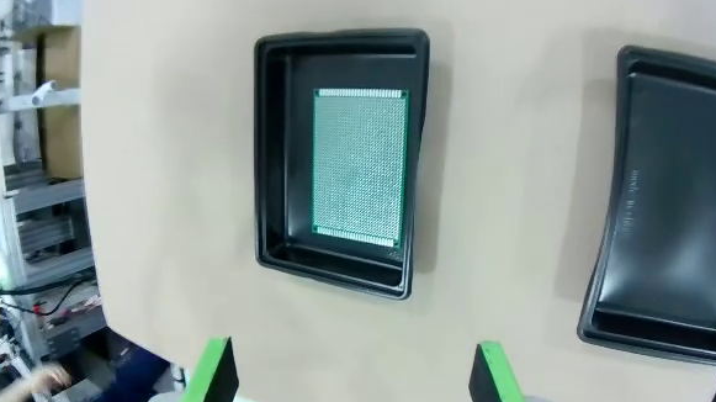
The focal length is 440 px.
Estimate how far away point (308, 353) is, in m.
0.413
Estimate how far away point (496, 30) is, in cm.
26.8
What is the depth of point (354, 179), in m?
0.345
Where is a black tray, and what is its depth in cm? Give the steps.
Position in the image: (300, 67)
Edges: (341, 31), (341, 285)
Apparent size = 285 - 31 = 254 px
Actual size ≈ 19.0 cm
Distance from the camera = focal length × actual size / apparent size = 440 × 19.0 / 254 = 32.9 cm
